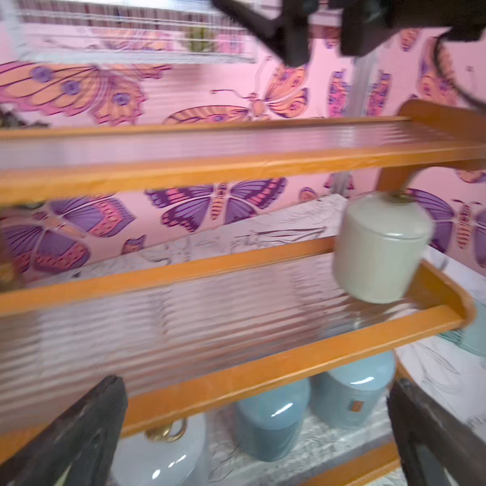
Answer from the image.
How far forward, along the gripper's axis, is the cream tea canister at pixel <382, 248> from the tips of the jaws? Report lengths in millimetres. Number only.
136
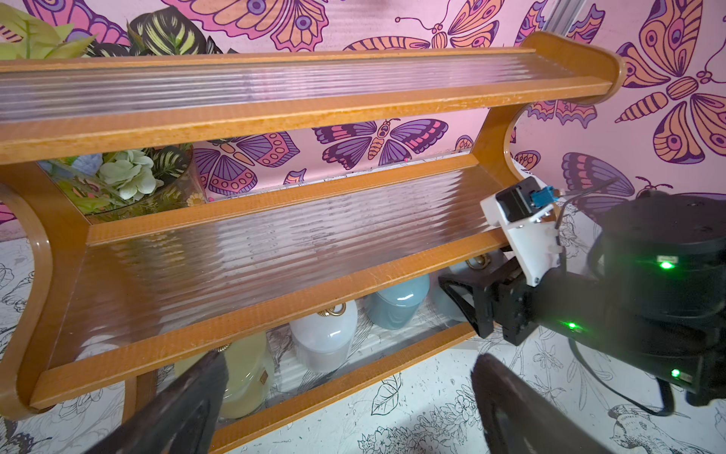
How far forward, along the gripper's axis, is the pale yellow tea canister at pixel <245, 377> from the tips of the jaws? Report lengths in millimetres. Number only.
81
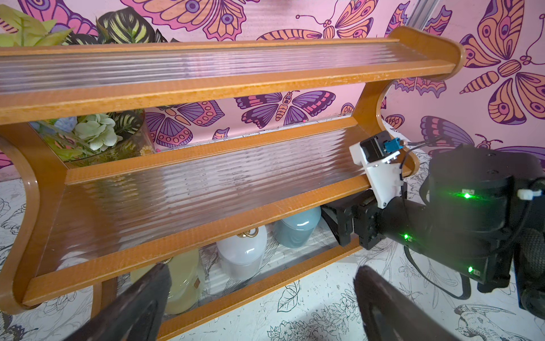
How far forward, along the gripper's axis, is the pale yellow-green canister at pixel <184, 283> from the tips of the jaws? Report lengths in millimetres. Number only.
82
